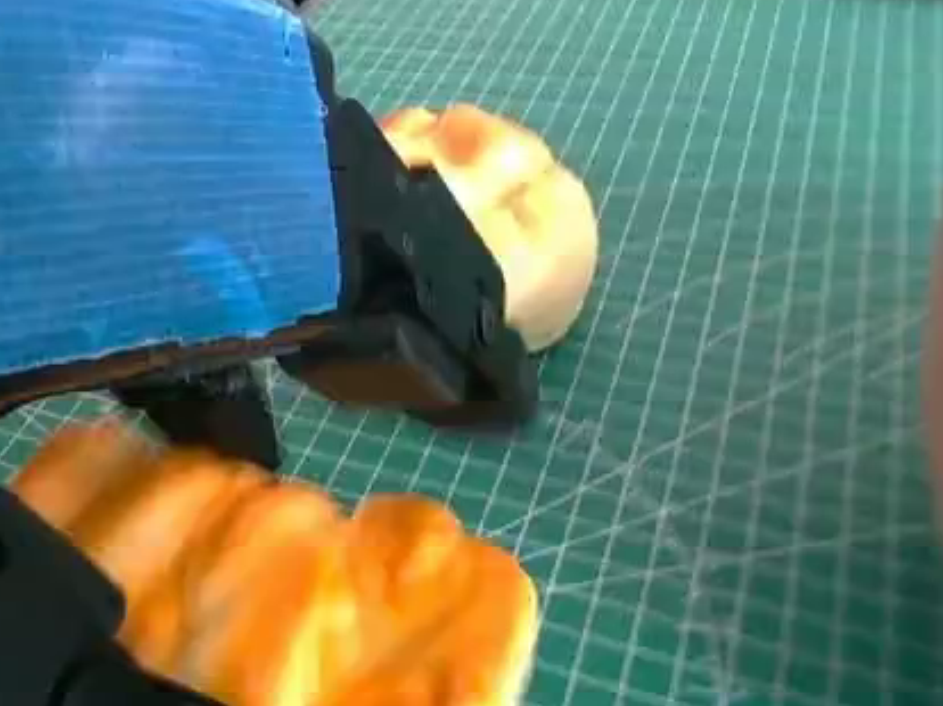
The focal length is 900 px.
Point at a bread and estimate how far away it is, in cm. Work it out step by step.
Pixel: (531, 210)
Endpoints: (449, 107), (582, 308)
Apparent span = sqrt((582 - 449)^2 + (308 - 107)^2) = 241 px
Actual span: about 6.2 cm
Distance from the camera = focal length * actual span / apparent span = 900 * 6.2 / 241 = 23.2 cm
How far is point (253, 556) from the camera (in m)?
0.147
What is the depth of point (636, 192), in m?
0.281
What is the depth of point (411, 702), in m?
0.135
